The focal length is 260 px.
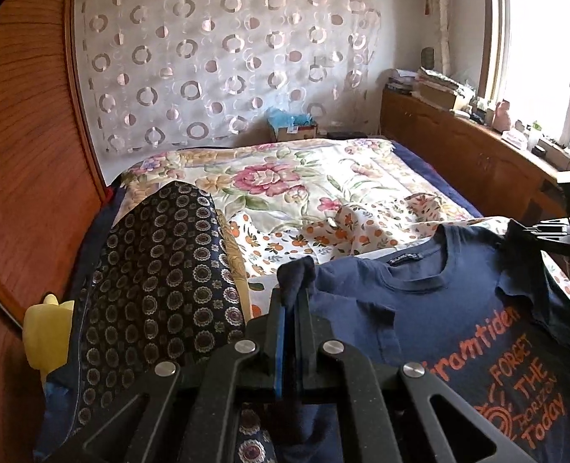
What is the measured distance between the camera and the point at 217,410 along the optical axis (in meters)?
0.049

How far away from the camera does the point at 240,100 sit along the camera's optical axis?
1.638m

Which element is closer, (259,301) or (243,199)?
(259,301)

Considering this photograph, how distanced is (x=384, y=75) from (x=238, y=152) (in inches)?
58.59

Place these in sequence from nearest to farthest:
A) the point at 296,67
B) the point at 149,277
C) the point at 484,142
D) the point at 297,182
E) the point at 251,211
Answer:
the point at 149,277 → the point at 251,211 → the point at 297,182 → the point at 484,142 → the point at 296,67

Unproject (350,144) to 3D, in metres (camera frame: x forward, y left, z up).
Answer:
(1.273, -0.342, 0.456)

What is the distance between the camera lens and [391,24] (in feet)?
4.754

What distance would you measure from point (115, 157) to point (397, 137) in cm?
220.7

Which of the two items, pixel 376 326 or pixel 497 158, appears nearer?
pixel 376 326

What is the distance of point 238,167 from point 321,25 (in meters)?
1.319

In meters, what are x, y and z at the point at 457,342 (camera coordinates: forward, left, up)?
(0.209, -0.181, -0.116)

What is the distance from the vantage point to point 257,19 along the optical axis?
128.8 centimetres

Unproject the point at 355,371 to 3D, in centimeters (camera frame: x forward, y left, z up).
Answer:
(6.3, -2.0, -3.9)

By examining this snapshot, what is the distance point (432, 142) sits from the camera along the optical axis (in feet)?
5.035

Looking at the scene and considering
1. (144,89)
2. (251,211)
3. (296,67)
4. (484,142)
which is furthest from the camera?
(296,67)

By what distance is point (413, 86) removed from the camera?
156.0 centimetres

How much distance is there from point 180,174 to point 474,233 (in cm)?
100.0

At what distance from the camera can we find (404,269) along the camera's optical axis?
0.969ft

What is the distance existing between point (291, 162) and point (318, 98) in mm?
987

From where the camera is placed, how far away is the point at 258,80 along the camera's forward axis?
158.3 cm

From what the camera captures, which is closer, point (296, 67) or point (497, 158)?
point (497, 158)

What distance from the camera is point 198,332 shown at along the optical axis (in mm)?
161

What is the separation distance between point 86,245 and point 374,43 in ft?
7.232
